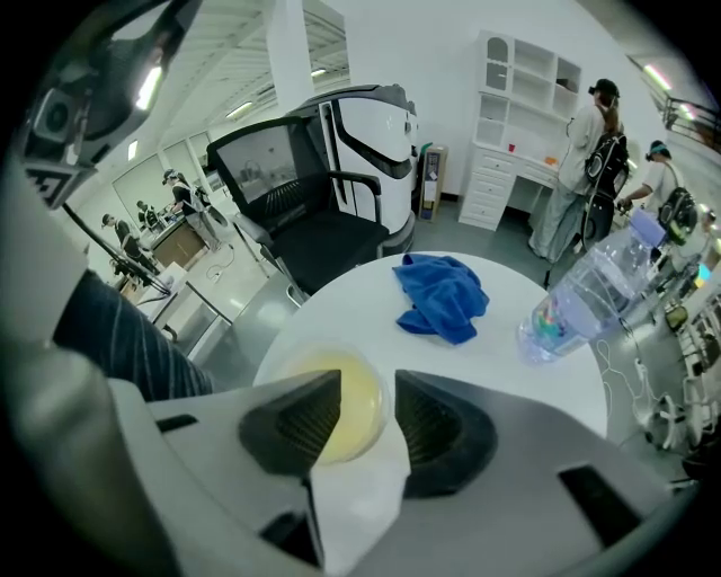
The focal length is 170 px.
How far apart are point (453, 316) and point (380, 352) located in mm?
93

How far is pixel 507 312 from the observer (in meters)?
0.201

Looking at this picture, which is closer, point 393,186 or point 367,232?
point 367,232

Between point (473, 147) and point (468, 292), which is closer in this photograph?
point (468, 292)

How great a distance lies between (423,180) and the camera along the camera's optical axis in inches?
50.92

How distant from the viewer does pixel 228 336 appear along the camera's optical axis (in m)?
1.003

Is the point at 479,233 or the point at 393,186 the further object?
the point at 479,233

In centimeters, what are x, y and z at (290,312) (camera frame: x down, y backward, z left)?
(18.2, -109.2, 53.0)

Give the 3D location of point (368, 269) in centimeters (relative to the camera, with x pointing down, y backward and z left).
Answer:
(-2.7, -28.1, -0.2)

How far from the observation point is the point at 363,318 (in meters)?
0.222

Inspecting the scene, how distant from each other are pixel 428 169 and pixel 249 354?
1.916 meters

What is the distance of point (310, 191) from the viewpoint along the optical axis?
0.786m

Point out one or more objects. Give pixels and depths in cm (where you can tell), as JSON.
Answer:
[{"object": "clear plastic bottle", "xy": [592, 296]}, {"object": "black office chair", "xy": [328, 204], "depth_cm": 91.8}, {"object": "round white table", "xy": [361, 305], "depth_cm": 23.6}, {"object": "pale yellow cup", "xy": [359, 408]}, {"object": "crumpled blue cloth", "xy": [442, 296], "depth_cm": 18.8}]

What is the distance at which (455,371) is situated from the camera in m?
0.166

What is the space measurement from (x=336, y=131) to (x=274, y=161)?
33.2 cm

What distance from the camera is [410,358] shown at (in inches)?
7.18

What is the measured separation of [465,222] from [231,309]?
7.960ft

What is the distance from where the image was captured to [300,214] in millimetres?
842
